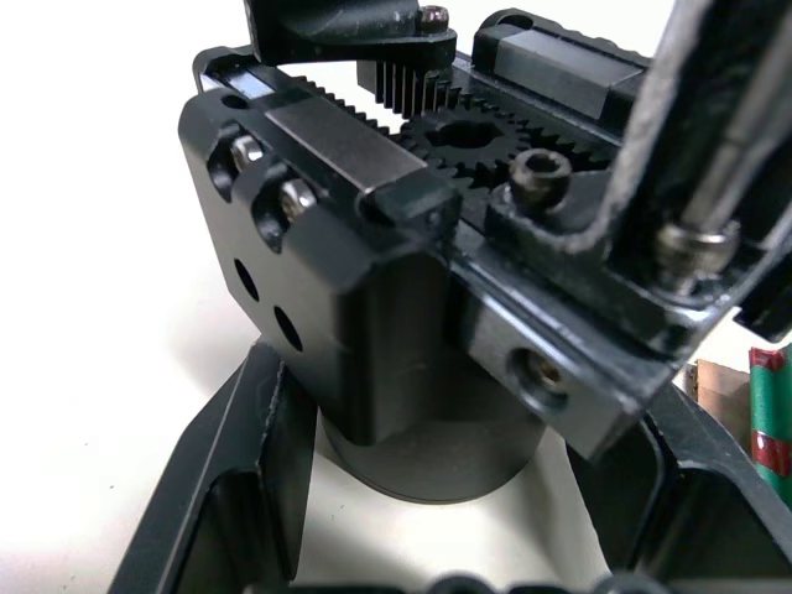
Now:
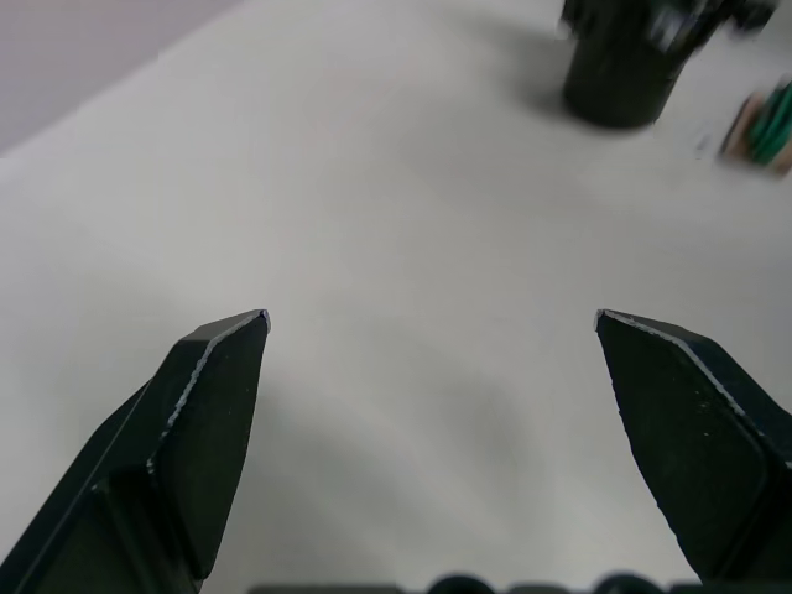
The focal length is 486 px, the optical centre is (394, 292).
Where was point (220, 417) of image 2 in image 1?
on the gripper
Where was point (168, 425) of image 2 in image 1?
on the gripper
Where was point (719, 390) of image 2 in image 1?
on the gripper
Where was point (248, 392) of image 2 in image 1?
on the gripper
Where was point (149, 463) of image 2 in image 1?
on the gripper
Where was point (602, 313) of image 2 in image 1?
on the gripper
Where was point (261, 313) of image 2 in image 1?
on the gripper
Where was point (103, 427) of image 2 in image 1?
on the gripper
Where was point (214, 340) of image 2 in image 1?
on the gripper
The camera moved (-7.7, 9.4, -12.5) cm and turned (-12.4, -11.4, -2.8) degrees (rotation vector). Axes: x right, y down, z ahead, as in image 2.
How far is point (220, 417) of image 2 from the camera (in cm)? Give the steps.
Match in image 1: it moves with the camera, so can't triangulate
Estimated depth ≈ 7.4 cm
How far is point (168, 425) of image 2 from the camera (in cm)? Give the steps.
Match in image 1: it moves with the camera, so can't triangulate
Estimated depth ≈ 6.1 cm
